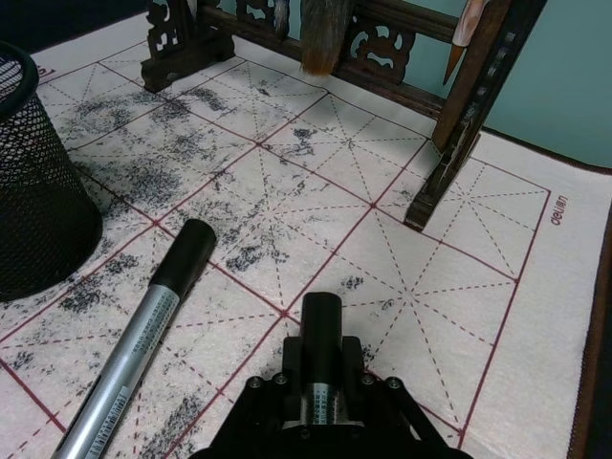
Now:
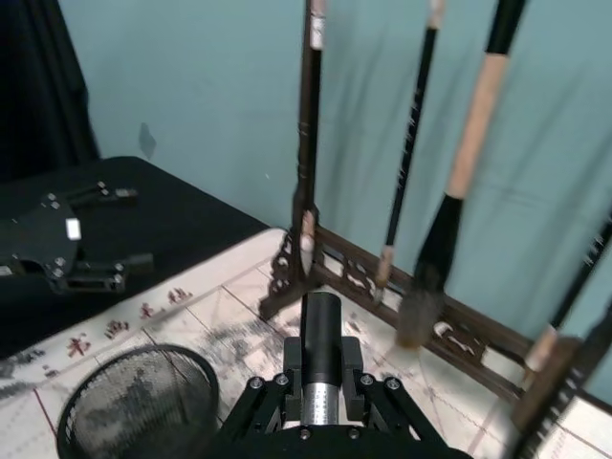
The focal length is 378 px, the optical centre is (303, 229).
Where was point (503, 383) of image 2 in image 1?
[426, 97]
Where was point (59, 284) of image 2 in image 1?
out of view
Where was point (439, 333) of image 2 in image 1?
[354, 52]
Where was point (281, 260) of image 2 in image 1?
[158, 0]
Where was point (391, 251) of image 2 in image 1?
out of view
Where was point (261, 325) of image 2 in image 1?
[149, 96]
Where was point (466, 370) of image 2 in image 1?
[386, 93]
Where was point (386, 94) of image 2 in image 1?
out of view
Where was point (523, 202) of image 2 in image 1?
out of view
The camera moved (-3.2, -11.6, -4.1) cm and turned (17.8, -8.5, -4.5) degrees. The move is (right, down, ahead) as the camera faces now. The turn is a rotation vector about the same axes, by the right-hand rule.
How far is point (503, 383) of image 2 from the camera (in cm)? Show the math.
In image 1: (426, 97)
Lens distortion: small
With the camera's turn undone = (426, 97) rotated by (-17.8, 8.5, 4.5) degrees = (489, 228)
Parallax in y = 228 - 383 = -155 px
Pixels from centre = 228 - 229 = -1 px
Depth = (focal length * move down - pixels from centre * move ahead) / parallax = (378 * (-11.6) - (-1) * (-4.1)) / (-155) = (-4384.8 - 4.1) / (-155) = -4388.9 / (-155) = 28.3 cm
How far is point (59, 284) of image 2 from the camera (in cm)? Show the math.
In image 1: out of view, so can't triangulate
Depth: about 28.4 cm
